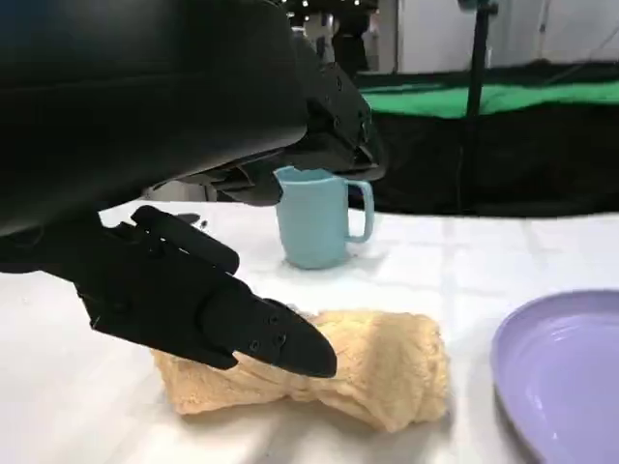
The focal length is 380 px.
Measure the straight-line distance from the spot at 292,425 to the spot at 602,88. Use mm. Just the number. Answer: 839
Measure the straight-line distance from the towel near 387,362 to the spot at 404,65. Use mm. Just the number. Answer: 1758
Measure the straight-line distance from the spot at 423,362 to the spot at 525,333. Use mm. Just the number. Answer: 105
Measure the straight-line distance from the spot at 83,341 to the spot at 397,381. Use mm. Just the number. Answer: 273
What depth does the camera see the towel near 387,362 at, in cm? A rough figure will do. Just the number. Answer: 21
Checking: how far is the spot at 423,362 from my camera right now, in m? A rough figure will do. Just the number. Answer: 0.20
